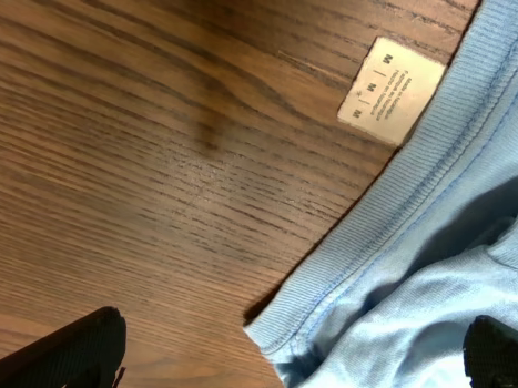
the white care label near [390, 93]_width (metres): 0.023
